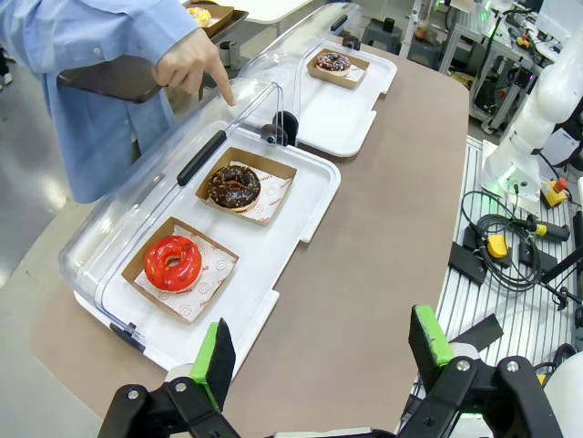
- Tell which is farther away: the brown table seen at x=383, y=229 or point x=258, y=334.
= brown table seen at x=383, y=229
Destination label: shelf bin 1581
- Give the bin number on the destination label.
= Bin 1581
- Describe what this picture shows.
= A person in a light blue shirt points over white trays holding donuts in cardboard boxes on a brown table, with black and green gripper fingers in the foreground and a white robot arm to the right.
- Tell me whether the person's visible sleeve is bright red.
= No, it's light blue.
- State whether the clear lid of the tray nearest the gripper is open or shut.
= The clear lid is open.
